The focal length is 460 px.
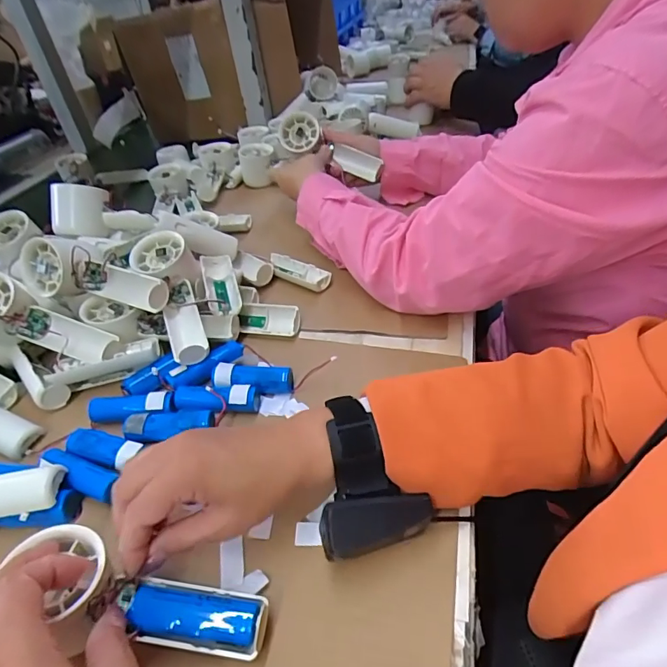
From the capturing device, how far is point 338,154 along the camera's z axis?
0.65m

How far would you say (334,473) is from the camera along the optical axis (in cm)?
29.8

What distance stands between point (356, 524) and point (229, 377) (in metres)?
0.18

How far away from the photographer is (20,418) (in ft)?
1.35

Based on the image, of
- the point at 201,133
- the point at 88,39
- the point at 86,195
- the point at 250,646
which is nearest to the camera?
the point at 250,646

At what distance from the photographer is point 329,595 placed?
28.7 cm

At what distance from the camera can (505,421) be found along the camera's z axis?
29.7 cm

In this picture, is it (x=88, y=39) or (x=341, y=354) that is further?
(x=88, y=39)

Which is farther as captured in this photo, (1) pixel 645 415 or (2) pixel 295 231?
(2) pixel 295 231

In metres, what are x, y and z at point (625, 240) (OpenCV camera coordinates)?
(0.209, -0.066, 0.332)

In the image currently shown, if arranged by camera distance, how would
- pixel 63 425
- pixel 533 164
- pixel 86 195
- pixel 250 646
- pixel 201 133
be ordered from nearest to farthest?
pixel 250 646 → pixel 533 164 → pixel 63 425 → pixel 86 195 → pixel 201 133

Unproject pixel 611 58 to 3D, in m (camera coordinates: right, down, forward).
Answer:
(0.181, -0.179, 0.301)

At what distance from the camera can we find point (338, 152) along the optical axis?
0.65 metres

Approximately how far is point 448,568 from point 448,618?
0.03 metres

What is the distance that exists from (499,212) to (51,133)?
121.0 centimetres

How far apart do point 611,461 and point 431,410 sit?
0.12 m

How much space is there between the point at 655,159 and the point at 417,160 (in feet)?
1.24

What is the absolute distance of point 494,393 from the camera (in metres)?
0.30

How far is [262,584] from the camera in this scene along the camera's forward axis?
0.963ft

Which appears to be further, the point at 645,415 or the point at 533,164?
the point at 533,164

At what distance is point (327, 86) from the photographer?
3.221 ft

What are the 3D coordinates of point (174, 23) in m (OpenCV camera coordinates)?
(-0.290, -0.562, 0.841)

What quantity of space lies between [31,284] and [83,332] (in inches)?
3.08
